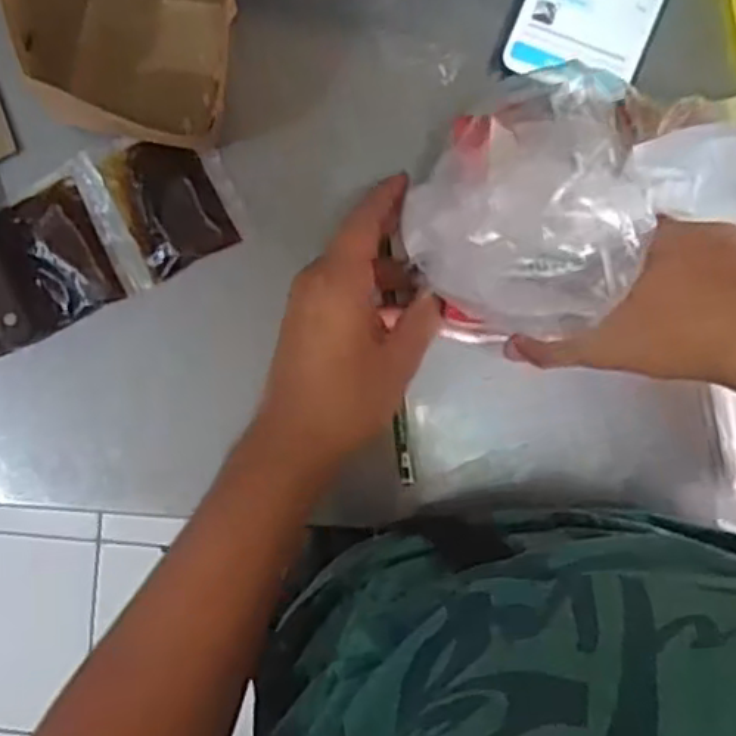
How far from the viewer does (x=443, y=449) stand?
1.736 ft

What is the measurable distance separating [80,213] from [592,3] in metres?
0.317

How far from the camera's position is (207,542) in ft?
1.257

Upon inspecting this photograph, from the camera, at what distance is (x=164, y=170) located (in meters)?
0.502

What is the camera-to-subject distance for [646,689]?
0.304m

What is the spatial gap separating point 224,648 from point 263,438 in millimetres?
91

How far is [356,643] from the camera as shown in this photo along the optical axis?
15.37 inches

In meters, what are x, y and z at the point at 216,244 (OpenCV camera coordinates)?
(-0.088, -0.072, 0.504)

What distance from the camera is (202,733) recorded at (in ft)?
1.203

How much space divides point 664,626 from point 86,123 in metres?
0.389

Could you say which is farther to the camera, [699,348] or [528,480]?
[528,480]

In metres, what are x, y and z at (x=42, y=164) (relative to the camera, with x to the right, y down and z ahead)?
(-0.193, -0.120, 0.501)

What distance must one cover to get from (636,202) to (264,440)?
0.635 ft

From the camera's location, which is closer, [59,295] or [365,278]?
[365,278]

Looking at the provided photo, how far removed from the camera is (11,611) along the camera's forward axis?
143.0 cm

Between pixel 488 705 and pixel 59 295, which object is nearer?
pixel 488 705

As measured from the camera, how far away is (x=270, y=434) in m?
0.406

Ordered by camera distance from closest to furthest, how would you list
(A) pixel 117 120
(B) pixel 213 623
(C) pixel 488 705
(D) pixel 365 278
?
(C) pixel 488 705 → (B) pixel 213 623 → (D) pixel 365 278 → (A) pixel 117 120

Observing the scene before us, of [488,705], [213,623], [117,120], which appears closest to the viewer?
[488,705]

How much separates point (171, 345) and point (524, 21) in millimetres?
276

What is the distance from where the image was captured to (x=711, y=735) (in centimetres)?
28.2

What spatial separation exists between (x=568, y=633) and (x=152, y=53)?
377 mm

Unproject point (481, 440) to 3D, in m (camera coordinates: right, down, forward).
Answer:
(0.064, 0.041, 0.528)
